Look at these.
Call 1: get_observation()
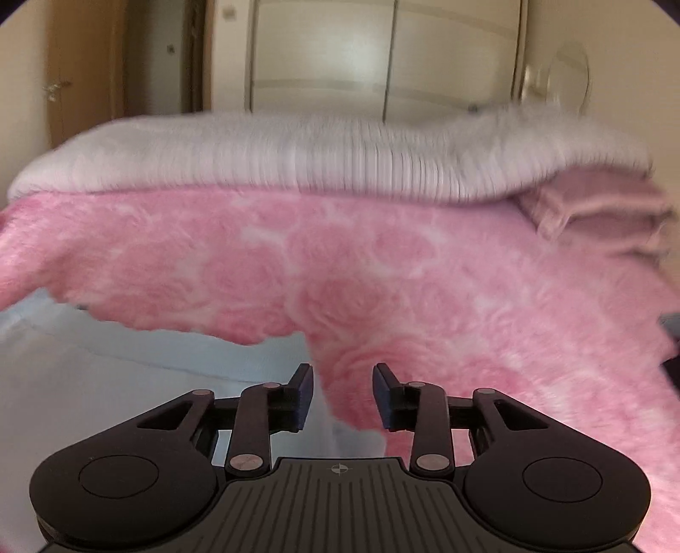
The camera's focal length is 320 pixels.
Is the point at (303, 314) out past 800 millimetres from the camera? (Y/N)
N

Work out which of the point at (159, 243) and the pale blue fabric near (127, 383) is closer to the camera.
the pale blue fabric near (127, 383)

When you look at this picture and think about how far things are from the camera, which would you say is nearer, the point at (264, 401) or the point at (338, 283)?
the point at (264, 401)

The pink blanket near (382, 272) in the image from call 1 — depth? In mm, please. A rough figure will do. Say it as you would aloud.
four hundred nineteen millimetres

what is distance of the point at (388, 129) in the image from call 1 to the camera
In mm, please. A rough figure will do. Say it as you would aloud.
eight hundred forty-three millimetres

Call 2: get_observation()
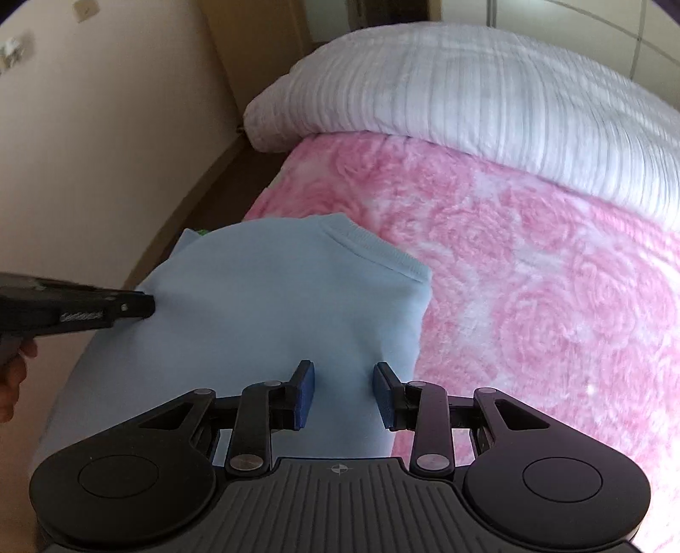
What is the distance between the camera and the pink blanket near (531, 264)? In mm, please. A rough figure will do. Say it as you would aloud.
three hundred forty-seven millimetres

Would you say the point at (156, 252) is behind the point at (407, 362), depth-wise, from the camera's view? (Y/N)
Y

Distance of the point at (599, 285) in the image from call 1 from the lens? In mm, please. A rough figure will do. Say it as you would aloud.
four hundred thirty-eight millimetres

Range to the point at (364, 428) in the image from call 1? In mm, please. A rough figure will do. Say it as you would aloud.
two hundred twenty-eight millimetres

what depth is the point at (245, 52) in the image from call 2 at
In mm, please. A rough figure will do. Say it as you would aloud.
one thousand one hundred forty-two millimetres

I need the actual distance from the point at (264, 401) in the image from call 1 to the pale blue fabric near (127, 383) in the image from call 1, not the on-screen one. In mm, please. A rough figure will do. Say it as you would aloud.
two hundred twenty-four millimetres

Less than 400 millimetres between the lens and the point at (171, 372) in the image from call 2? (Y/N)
Y

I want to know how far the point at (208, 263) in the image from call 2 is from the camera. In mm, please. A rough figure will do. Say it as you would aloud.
one hundred ninety-seven millimetres

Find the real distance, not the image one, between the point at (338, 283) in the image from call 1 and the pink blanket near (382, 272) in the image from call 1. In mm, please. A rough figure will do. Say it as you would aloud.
sixty-three millimetres

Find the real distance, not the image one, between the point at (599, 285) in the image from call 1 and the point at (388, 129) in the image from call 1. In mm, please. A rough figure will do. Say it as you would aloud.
seven hundred four millimetres

